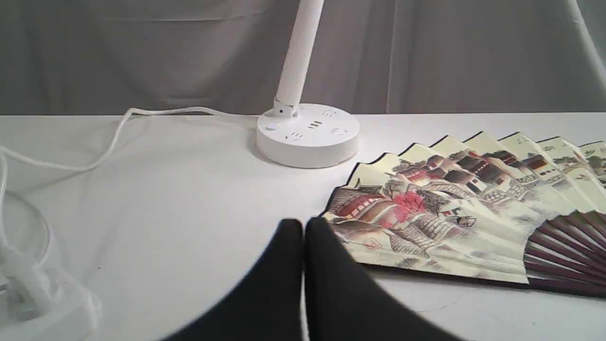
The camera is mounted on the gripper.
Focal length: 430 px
Query: What distance separates pixel column 155, row 169 from the camera? A rough figure will do. Say it as you would aloud.
Result: fifty-four centimetres
Query: How far back from the lens is pixel column 504, row 118? A rough figure will do. Say it as you would aloud.
Result: seventy-one centimetres
Query: please estimate depth for pixel column 252, row 98
A rough figure will do. Say it as you would aloud.
Result: one hundred thirty centimetres
Query: Between pixel column 409, row 134 and pixel column 109, row 55, which is nearer the lens?
Result: pixel column 409, row 134
Query: Quick one: depth of pixel column 393, row 51? A rough figure will do. Say it as you would aloud.
Result: one hundred twenty-eight centimetres
Query: the depth at pixel column 476, row 48? A rough figure will do. Say it as you would aloud.
Result: one hundred thirty centimetres
